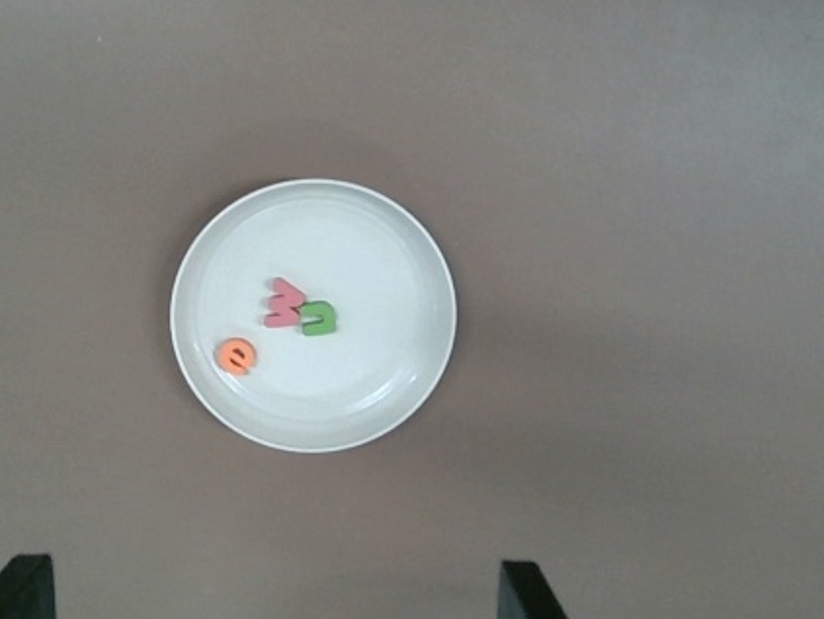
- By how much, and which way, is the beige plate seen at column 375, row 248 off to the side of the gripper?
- 4.4 cm right
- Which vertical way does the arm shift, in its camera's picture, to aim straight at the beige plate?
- up
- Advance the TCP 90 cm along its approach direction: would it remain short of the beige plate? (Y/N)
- N
